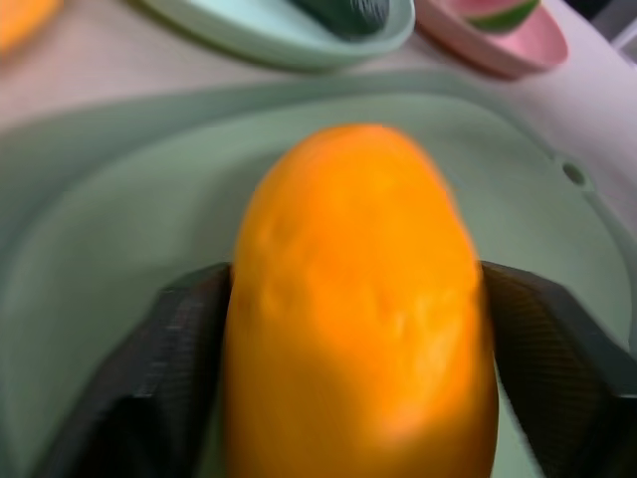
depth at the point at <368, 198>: 0.080m
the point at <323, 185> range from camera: 0.081m
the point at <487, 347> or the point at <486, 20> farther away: the point at <486, 20>
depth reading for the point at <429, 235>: 0.081m
